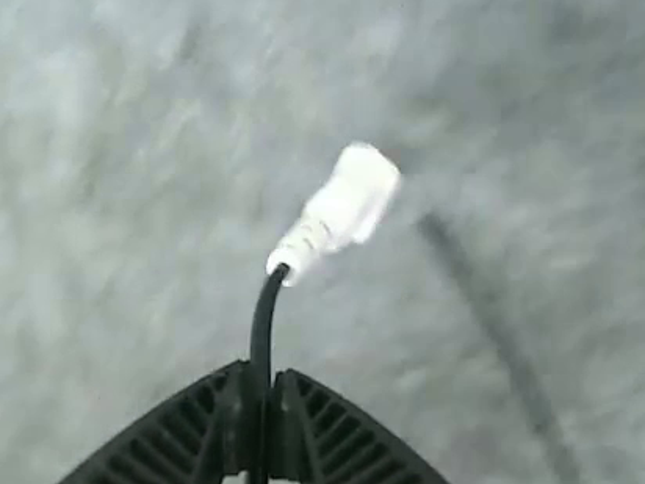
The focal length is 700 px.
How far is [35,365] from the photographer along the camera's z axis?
22.3 cm

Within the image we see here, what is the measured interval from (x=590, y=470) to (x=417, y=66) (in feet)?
0.49

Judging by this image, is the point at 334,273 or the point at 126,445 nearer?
the point at 126,445

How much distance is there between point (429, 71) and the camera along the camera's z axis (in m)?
0.19

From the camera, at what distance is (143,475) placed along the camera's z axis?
0.10 metres

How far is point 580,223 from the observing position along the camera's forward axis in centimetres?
21.0

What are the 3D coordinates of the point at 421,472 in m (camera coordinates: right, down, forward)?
(0.014, 0.033, 0.099)

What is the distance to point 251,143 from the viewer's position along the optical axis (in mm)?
200

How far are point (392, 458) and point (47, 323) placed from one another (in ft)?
0.49

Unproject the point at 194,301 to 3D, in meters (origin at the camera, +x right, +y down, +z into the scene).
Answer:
(-0.039, 0.018, 0.216)

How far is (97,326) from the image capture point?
21.8 cm

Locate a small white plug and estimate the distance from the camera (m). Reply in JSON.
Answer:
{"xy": [349, 201], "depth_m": 0.200}

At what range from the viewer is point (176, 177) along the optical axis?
0.666 feet

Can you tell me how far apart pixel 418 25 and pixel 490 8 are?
0.063ft

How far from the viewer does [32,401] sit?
228 millimetres

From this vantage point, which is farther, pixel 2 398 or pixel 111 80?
pixel 2 398

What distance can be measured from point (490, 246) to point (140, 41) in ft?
0.38
